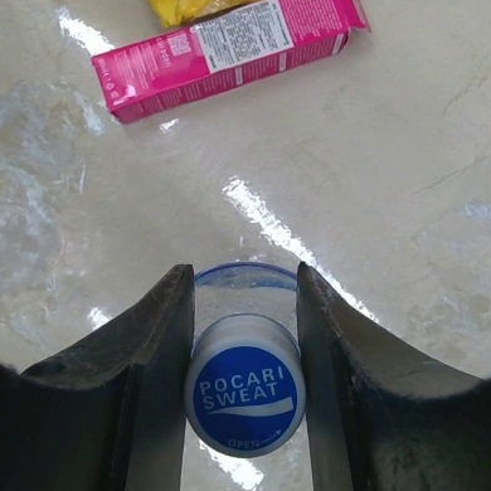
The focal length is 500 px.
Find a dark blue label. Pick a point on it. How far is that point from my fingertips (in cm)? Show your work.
Where the fingertips would meet: pixel (245, 276), depth ≈ 14.9 cm
Dark blue label: pixel (244, 394), depth ≈ 11.7 cm
Forward = object depth − fingertip depth = 11.7 − 14.9 = -3.2 cm
Right of the fingertips ≈ 0.0 cm
Down from the fingertips ≈ 2.4 cm
Total distance = √(forward² + right² + down²) = √((-3.2)² + 0.0² + 2.4²) = 4.0 cm
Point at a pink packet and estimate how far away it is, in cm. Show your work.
Location: (199, 61)
Edge pixels: (104, 92), (360, 5)
Apparent span = √((360 − 104)² + (92 − 5)²) = 270 px
Actual span ≈ 17.1 cm
Depth = focal length × actual span ÷ apparent span = 500 × 17.1 ÷ 270 = 31.7 cm
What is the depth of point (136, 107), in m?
0.309
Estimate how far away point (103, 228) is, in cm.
32.9
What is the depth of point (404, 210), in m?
0.334
